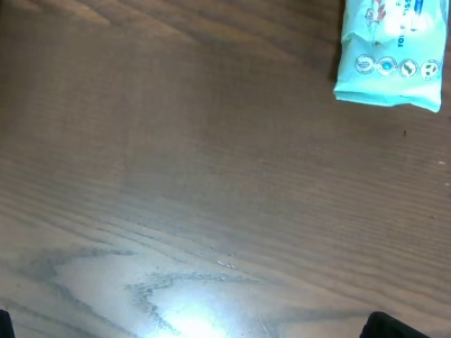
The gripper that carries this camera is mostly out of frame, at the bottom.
Q: I'd like the distance from the camera to the packet at (395, 32). Use millimeters.
A: From the look of it, the packet at (395, 32) is 256 millimetres from the camera.
Q: Measure the sideways offset of the packet at (395, 32) from the jaws. Use millimeters.
A: The left/right gap between the gripper fingers and the packet at (395, 32) measures 151 millimetres to the right.
Q: How far vertically does the packet at (395, 32) sit from the gripper's forward line, in the gripper's own frame in millimeters?
A: Relative to where the jaws point in the wrist view, the packet at (395, 32) is 69 millimetres up.
